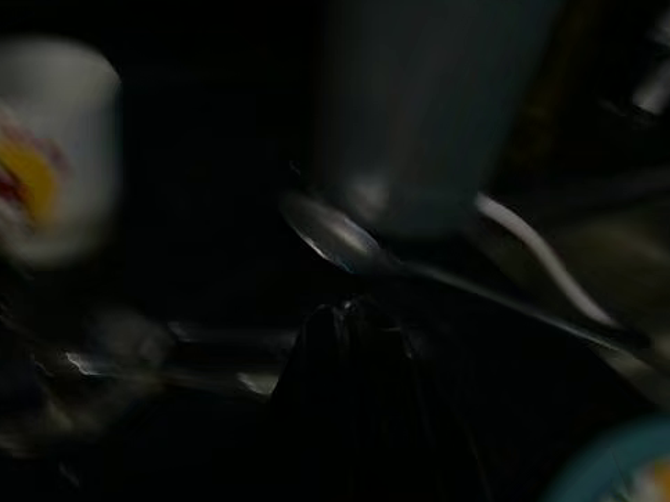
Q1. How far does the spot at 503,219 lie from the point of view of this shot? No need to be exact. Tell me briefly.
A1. The distance between the lens and the spot at 503,219 is 0.37 metres.

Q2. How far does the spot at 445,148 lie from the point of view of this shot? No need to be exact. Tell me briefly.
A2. The distance between the lens and the spot at 445,148 is 0.28 metres.

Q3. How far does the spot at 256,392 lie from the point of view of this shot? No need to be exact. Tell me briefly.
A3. The distance between the lens and the spot at 256,392 is 0.22 metres.

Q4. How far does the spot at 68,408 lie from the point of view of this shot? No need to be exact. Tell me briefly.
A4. The distance between the lens and the spot at 68,408 is 0.20 metres.

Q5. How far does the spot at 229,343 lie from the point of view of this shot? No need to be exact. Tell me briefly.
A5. The distance between the lens and the spot at 229,343 is 0.23 metres.

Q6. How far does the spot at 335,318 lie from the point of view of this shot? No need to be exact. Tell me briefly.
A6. The distance between the lens and the spot at 335,318 is 0.09 metres.

